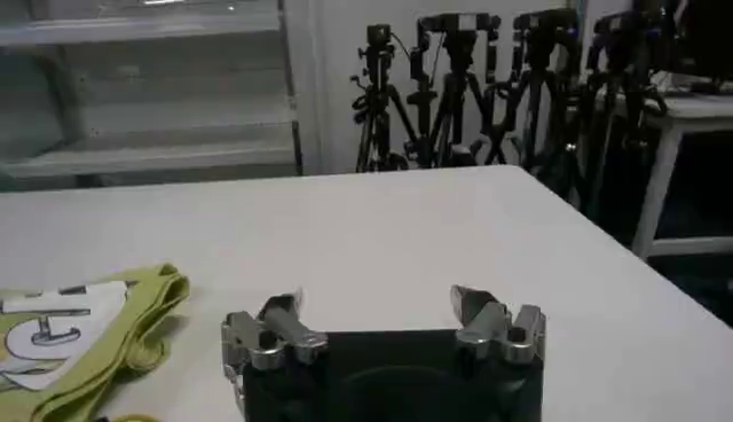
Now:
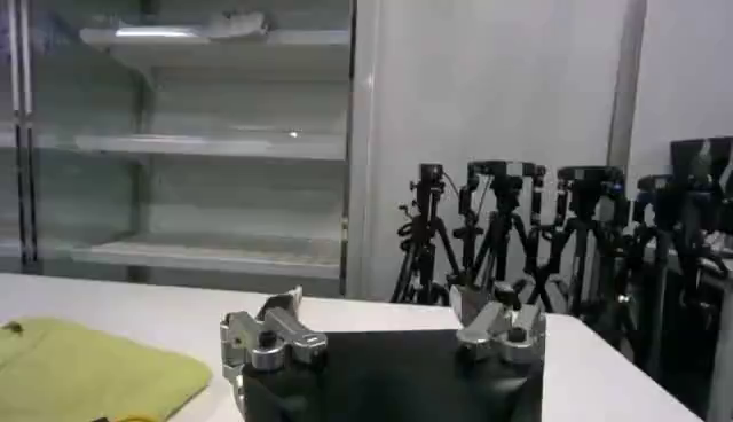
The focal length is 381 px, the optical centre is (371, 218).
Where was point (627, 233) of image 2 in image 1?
[580, 82]
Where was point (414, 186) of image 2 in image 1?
[362, 53]
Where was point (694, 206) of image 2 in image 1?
[646, 46]
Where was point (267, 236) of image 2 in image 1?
[217, 127]
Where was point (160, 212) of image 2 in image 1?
[94, 114]
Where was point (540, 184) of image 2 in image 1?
[494, 36]
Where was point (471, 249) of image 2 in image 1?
[426, 115]
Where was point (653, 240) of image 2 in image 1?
[604, 86]
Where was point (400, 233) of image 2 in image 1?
[355, 106]
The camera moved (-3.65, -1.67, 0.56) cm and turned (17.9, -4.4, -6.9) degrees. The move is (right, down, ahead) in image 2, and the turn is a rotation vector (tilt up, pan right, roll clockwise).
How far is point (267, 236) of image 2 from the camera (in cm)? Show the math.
Same point in image 1: (217, 127)
Lens distortion: small
Without the rotation = (217, 127) rotated by (-17.9, 4.4, 6.9) degrees = (259, 233)
Parallax in x = 259 - 267 = -8 px, too small to triangulate
Depth ≈ 155.6 cm
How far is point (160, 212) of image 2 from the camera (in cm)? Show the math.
Same point in image 1: (94, 114)
Lens distortion: small
Without the rotation = (94, 114) rotated by (-17.9, 4.4, 6.9) degrees = (154, 210)
Parallax in x = 154 - 160 = -6 px, too small to triangulate
Depth ≈ 158.3 cm
